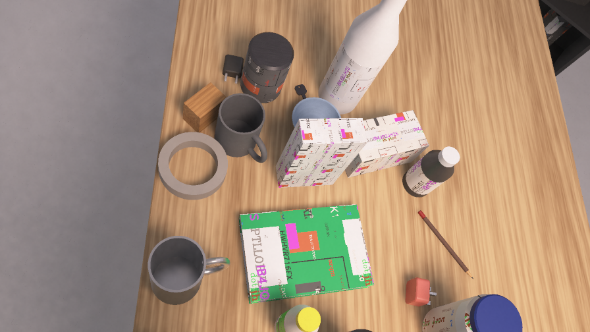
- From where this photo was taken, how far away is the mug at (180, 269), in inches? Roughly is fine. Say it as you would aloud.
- Twenty-nine inches
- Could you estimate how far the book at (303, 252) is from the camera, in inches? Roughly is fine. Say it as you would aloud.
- Thirty inches
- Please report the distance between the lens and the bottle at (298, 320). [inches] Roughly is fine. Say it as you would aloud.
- Twenty-five inches
